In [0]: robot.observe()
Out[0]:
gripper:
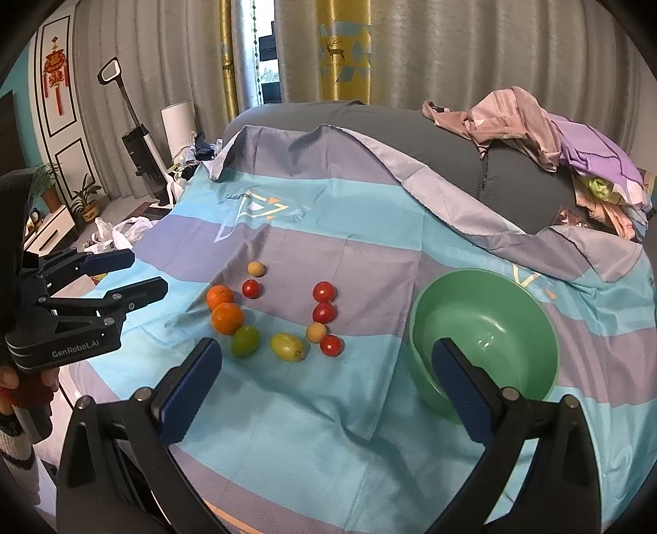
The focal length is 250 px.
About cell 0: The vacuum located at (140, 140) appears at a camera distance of 938 mm.
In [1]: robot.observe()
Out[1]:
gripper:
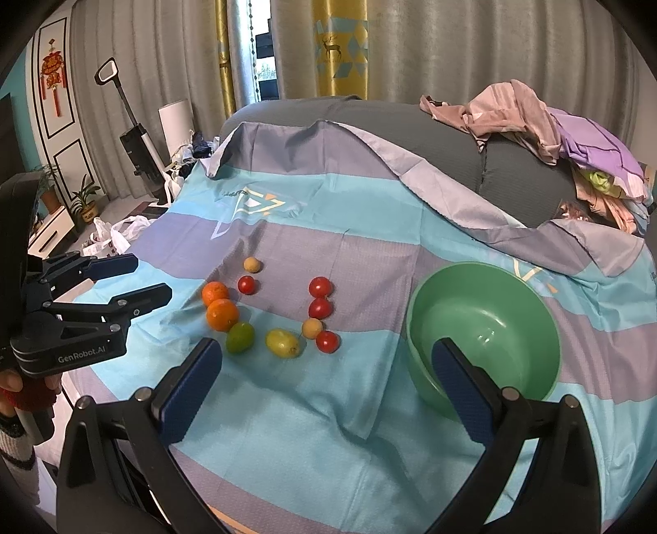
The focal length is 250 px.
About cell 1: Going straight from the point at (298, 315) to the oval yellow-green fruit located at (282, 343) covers 68 mm.
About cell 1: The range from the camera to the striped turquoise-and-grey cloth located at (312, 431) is 207 mm.
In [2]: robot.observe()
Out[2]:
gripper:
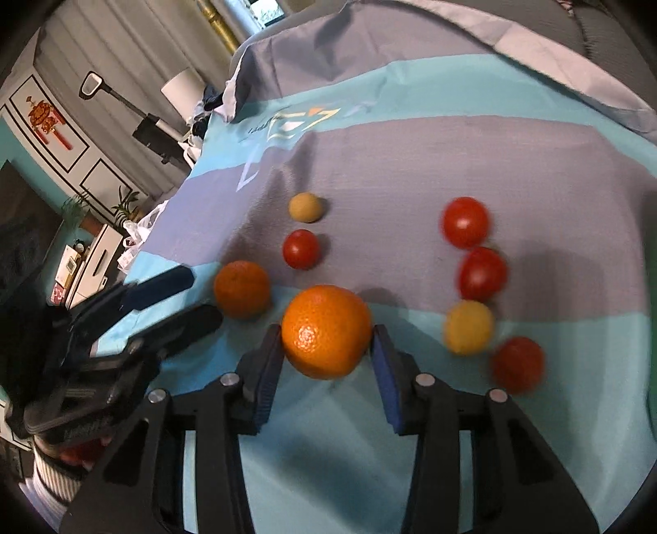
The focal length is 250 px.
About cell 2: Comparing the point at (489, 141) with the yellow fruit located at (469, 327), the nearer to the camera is the yellow fruit located at (469, 327).
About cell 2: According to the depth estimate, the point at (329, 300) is 106 mm from the camera.
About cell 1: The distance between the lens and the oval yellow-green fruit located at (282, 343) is 279 mm.
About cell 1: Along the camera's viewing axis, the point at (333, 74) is 758 mm out.
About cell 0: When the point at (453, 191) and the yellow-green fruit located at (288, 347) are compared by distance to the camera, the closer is the yellow-green fruit located at (288, 347).
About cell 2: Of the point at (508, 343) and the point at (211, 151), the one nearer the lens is the point at (508, 343).
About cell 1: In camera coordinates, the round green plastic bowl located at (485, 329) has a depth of 294 mm.
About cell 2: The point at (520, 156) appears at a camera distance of 133 mm.
